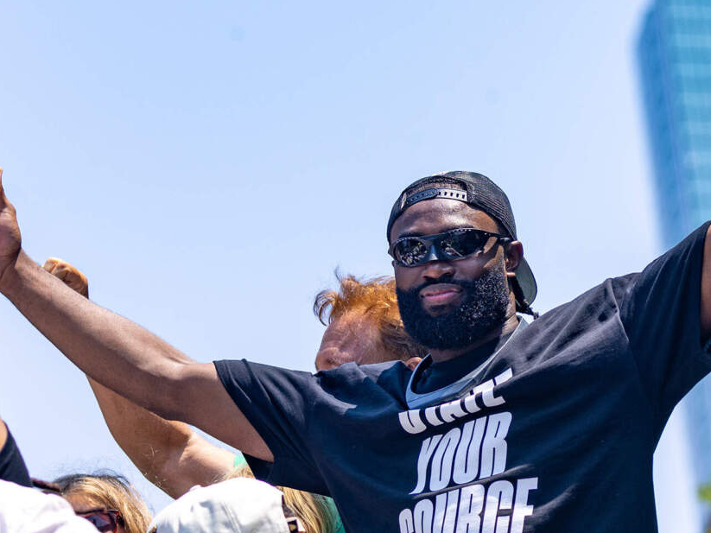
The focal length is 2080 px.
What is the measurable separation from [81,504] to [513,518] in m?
1.37

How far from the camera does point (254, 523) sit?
435 cm

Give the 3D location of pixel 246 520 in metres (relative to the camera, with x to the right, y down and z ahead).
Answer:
(-0.23, 0.53, 4.34)

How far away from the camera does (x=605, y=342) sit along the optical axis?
4.56 metres

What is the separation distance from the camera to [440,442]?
458 cm

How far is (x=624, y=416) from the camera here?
4.48m

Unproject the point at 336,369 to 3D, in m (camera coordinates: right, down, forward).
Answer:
(-0.05, 0.25, 5.02)

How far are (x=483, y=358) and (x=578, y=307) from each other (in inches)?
9.9

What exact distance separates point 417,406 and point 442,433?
4.9 inches

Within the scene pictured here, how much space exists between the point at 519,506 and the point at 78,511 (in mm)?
1369

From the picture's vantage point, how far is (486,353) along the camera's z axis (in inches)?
189

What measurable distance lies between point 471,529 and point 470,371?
19.3 inches

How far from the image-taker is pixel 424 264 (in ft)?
15.9

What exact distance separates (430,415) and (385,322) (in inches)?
51.1

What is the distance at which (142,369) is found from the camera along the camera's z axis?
499cm

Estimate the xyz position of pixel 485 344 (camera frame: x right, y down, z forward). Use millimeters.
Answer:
(300, 180, 4818)

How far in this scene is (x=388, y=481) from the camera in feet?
15.2

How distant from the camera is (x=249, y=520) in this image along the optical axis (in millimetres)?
4344
